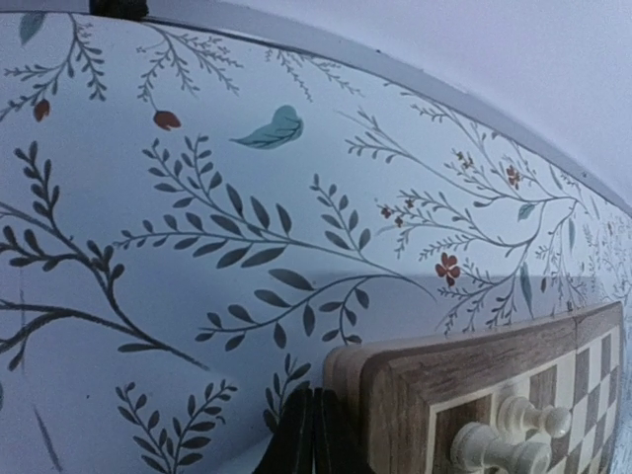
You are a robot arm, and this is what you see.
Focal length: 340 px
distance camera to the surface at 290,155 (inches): 4.6
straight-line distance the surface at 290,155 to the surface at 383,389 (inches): 3.2
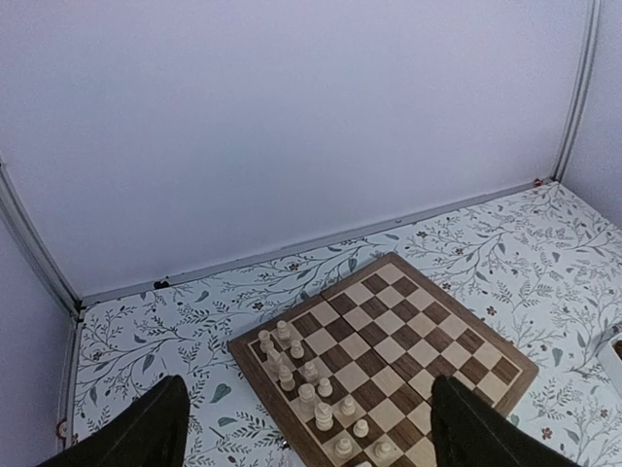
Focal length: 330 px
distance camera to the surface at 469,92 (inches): 20.6
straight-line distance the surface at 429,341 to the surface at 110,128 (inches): 19.6
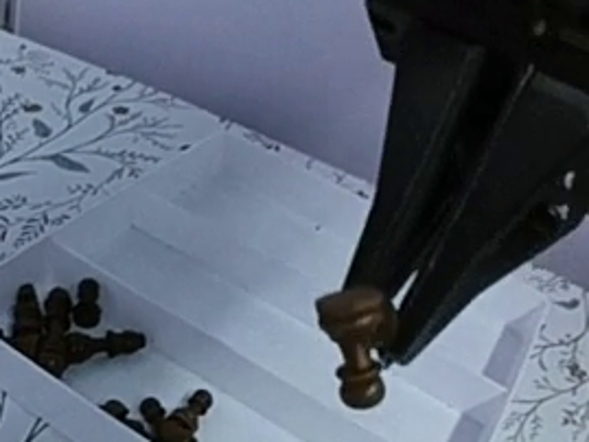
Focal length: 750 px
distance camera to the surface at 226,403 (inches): 14.9
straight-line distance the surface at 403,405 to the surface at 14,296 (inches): 8.8
